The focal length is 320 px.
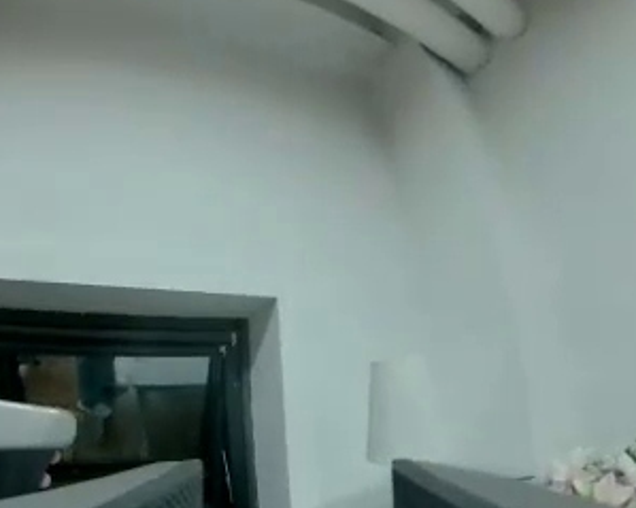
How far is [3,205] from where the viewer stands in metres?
0.627

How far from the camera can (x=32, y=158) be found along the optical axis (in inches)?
28.07

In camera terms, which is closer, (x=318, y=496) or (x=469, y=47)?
(x=318, y=496)

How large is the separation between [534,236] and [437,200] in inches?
14.86

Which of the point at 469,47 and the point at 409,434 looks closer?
the point at 409,434

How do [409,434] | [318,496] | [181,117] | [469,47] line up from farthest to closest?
[469,47] > [181,117] > [318,496] > [409,434]

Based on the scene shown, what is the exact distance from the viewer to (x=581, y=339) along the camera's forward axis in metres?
0.792

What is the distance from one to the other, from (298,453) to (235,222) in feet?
2.273

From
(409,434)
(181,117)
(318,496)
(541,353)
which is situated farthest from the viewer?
(181,117)

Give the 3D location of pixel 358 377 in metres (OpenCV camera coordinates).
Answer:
(0.129, 0.379, 0.940)

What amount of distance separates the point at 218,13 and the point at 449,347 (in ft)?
5.329

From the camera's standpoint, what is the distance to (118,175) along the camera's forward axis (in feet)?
2.698

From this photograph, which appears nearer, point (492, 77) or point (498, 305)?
point (498, 305)

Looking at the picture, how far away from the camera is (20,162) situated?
0.690m

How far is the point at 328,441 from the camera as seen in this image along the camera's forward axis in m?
0.809

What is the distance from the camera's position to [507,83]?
1155 mm

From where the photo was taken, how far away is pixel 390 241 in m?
1.251

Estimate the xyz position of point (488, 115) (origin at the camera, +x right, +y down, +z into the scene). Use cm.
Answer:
(69.8, -58.3, 122.7)

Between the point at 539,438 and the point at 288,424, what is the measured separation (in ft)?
2.429

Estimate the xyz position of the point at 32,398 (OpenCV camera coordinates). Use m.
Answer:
(-1.185, 0.563, 0.952)

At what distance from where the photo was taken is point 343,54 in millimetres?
1478

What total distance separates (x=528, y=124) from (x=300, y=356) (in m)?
1.151

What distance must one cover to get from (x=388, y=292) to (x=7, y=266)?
1152mm
